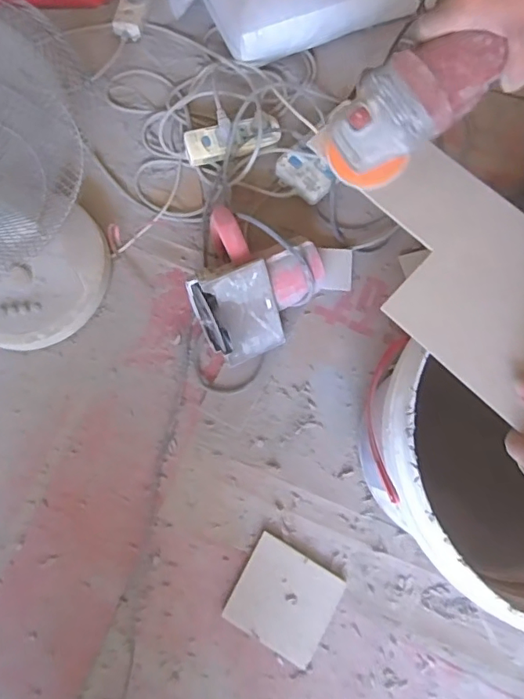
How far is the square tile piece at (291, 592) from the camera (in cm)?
73.1
